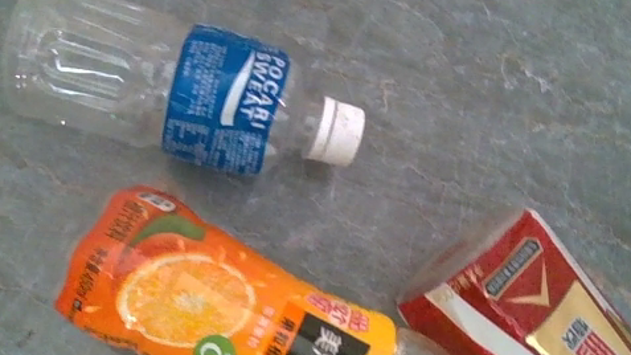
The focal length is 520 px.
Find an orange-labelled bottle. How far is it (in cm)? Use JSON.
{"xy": [254, 345], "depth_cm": 18.9}
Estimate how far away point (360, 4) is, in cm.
32.6
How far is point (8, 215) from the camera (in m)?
0.247
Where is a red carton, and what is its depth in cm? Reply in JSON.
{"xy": [519, 298], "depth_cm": 20.7}
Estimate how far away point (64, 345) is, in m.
0.233
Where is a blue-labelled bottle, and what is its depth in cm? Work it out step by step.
Pixel: (175, 100)
Edges: (7, 37), (360, 138)
Size in pixels = √((360 − 7)² + (138 − 37)²) = 367 px
True size ≈ 15.9 cm
Distance from the camera = focal length × true size ÷ size in pixels = 520 × 15.9 ÷ 367 = 22.5 cm
